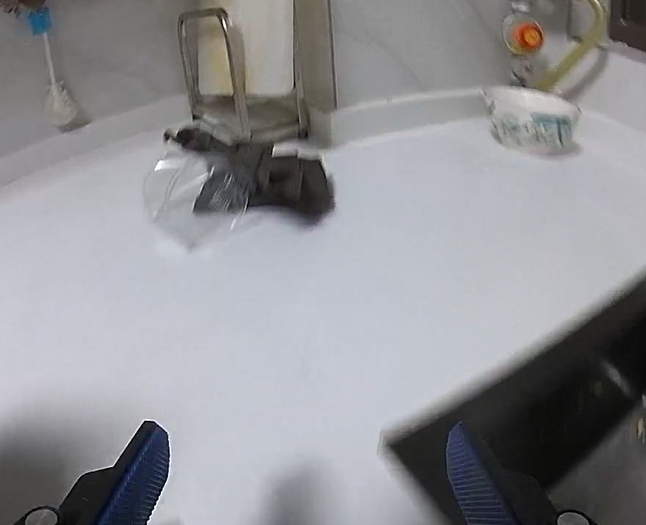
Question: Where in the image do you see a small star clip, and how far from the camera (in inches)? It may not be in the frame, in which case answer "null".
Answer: null

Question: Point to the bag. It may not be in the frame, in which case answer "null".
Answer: (290, 181)

